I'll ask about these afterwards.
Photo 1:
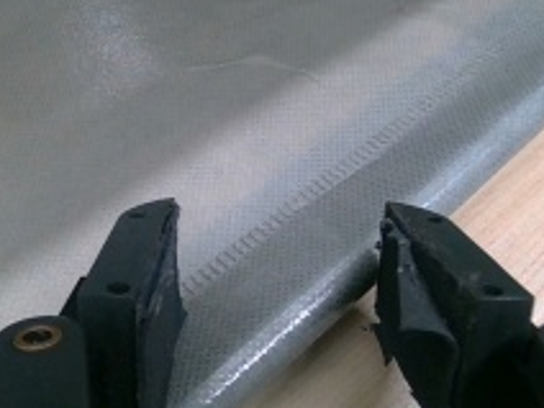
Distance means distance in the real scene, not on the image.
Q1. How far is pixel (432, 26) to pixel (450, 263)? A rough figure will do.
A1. about 4 in

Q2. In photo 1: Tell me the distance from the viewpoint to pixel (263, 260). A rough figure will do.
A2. about 4 in

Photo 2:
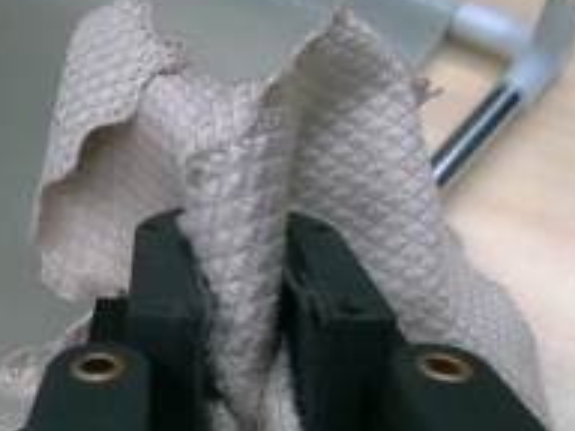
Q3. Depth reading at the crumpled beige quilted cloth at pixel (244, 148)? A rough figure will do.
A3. about 4 in

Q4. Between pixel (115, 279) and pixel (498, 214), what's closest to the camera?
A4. pixel (115, 279)

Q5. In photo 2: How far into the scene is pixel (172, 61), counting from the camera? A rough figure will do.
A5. about 5 in

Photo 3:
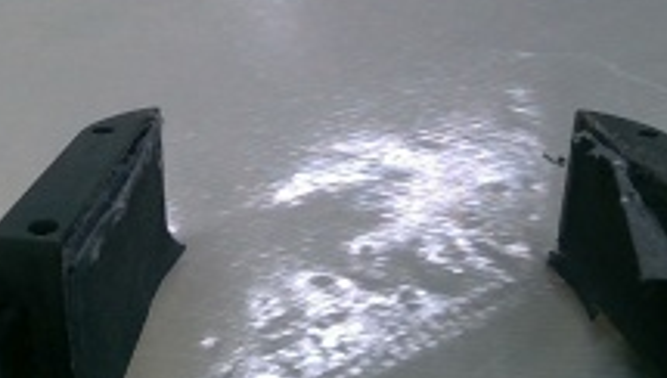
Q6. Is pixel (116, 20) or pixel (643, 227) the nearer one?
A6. pixel (643, 227)

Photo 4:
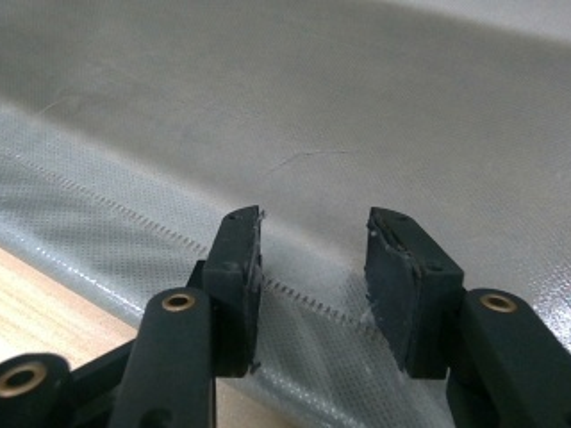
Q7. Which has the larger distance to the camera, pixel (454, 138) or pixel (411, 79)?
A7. pixel (411, 79)

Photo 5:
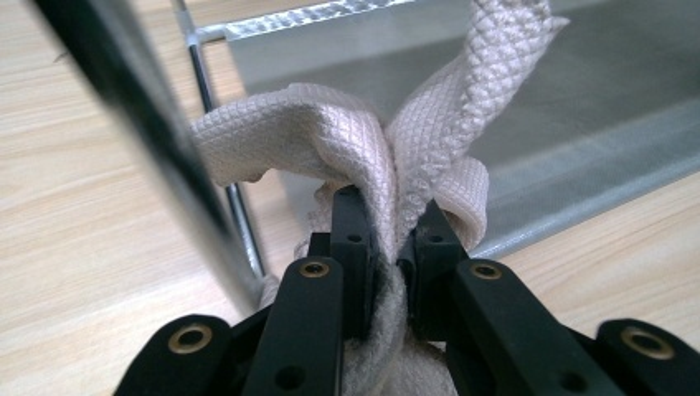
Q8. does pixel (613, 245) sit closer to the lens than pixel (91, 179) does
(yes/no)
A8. yes

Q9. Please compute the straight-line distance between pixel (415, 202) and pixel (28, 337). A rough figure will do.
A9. about 7 in

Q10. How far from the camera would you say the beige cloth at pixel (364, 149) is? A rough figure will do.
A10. about 4 in

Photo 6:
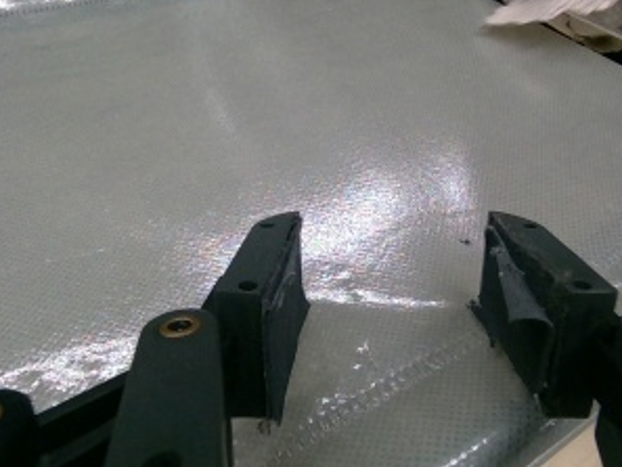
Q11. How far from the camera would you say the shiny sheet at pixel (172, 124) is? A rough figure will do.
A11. about 9 in

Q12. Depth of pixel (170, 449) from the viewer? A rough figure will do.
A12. about 2 in

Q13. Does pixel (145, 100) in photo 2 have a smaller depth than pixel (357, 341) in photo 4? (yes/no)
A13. no

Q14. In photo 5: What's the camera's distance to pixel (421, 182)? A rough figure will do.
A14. about 4 in

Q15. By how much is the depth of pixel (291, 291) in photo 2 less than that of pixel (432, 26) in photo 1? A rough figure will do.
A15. 2 in

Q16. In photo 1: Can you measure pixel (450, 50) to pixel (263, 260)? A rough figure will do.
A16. about 3 in

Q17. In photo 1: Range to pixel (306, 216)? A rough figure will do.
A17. about 4 in

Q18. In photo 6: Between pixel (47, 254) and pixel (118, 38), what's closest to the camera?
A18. pixel (47, 254)

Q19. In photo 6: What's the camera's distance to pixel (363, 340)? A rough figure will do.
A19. about 5 in

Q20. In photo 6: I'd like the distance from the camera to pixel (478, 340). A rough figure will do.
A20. about 5 in

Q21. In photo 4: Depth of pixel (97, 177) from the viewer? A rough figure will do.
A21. about 5 in

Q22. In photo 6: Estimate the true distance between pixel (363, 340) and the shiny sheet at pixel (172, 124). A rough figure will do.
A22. about 6 in

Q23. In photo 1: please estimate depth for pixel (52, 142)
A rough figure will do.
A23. about 4 in

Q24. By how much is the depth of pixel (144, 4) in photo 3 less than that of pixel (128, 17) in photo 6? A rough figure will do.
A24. 5 in

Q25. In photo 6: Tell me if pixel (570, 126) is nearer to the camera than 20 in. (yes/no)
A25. yes

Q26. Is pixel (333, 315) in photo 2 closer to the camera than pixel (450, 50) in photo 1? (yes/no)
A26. yes

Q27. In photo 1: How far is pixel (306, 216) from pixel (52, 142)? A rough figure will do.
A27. about 2 in

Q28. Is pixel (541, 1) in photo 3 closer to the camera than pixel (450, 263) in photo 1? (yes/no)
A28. no

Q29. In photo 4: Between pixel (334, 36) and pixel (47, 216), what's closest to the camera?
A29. pixel (47, 216)

